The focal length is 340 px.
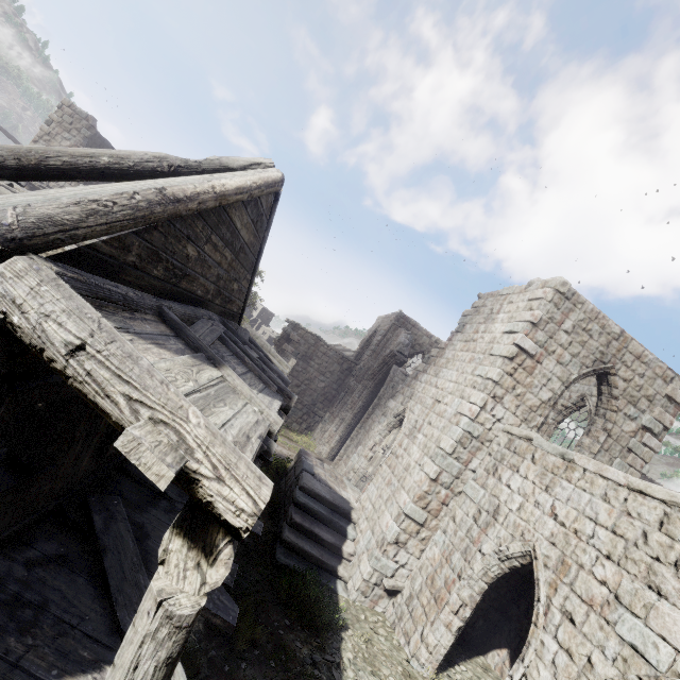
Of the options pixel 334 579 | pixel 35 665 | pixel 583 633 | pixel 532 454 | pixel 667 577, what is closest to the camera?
pixel 35 665

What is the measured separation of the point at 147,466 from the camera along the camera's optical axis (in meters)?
2.06

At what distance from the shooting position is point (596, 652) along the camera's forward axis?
526cm

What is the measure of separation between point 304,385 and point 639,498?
62.8 ft

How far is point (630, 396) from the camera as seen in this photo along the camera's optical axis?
10562 mm

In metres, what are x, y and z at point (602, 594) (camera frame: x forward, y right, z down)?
(5.63, 4.36, 4.22)

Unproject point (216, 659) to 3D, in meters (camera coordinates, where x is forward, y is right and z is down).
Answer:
(5.34, -1.94, 5.01)

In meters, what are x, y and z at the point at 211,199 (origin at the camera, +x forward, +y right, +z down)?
(4.47, -1.68, -1.85)

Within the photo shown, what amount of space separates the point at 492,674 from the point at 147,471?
12.0 m

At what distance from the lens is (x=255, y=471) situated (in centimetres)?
257

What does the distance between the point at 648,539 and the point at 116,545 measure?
8071 mm

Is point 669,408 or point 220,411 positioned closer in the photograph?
point 220,411

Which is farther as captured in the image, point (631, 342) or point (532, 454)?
point (631, 342)

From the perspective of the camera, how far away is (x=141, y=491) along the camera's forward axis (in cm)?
592

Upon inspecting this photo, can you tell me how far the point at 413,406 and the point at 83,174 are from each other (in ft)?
38.5

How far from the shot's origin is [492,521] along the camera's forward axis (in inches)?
329

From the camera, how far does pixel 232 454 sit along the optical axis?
8.22ft

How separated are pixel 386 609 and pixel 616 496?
686 cm

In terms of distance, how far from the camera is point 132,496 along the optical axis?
5668 millimetres

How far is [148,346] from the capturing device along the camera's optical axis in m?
3.35

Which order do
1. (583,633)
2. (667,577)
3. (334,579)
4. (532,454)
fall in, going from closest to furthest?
(667,577)
(583,633)
(532,454)
(334,579)

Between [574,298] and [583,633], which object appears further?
[574,298]

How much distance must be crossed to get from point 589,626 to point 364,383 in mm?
15528
